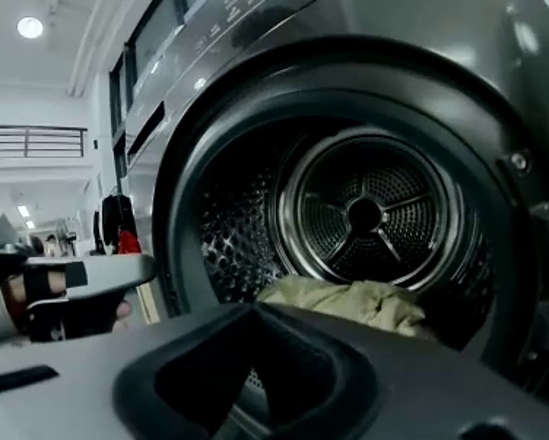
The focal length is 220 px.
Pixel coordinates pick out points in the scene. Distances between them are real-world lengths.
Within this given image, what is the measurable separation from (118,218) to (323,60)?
10.944 feet

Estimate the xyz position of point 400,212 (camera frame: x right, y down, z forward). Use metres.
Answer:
(0.338, -0.014, 0.555)

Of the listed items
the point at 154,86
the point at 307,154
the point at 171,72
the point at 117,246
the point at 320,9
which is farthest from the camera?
the point at 117,246

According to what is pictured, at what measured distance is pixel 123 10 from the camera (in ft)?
7.763

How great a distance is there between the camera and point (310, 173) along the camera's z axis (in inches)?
26.47

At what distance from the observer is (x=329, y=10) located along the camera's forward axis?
0.126 metres

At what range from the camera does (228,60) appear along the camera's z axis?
0.181 m

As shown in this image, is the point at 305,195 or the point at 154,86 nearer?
the point at 154,86

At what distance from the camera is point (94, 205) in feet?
11.720

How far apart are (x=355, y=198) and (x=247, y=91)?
0.500 metres

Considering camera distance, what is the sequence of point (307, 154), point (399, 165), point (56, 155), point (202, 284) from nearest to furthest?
point (202, 284), point (399, 165), point (307, 154), point (56, 155)

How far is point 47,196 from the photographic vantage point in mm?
3294

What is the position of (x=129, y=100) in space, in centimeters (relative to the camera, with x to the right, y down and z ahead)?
(-249.2, -203.3, 297.5)

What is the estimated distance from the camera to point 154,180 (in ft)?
0.951

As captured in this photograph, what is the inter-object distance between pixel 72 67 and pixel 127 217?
4347 millimetres

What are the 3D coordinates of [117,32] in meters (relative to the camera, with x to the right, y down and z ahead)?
(-2.942, -3.511, 2.676)

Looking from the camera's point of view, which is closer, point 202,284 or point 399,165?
point 202,284

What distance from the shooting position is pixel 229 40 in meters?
0.176

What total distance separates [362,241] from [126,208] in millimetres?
3203

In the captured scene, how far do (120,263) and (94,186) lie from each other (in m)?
4.938

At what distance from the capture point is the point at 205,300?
34.8 cm

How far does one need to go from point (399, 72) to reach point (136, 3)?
486.1cm

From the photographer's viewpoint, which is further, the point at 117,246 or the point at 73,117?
the point at 73,117
